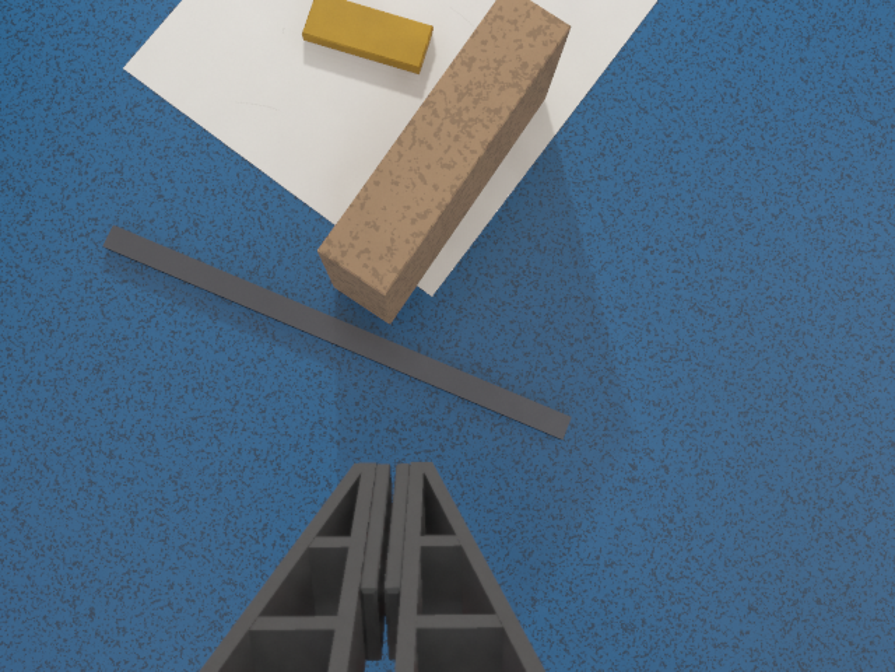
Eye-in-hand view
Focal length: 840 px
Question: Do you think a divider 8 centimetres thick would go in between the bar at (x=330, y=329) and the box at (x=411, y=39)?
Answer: Yes.

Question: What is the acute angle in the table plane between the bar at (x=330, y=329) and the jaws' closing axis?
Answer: 23 deg.

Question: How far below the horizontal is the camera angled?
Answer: 81 deg.

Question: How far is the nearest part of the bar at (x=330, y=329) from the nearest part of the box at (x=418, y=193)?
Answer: 1 centimetre.

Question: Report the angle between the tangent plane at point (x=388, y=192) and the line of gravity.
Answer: 90 deg.

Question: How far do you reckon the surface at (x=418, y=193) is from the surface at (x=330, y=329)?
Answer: 11 centimetres.

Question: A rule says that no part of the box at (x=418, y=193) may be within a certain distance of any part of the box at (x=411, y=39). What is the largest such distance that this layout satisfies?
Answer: 3 centimetres.

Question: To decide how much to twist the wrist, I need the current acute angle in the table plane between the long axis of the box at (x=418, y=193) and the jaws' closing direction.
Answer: 56 deg.

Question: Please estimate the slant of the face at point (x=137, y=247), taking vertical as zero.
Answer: 90 deg.

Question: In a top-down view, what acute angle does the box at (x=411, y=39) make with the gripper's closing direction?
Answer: 17 deg.

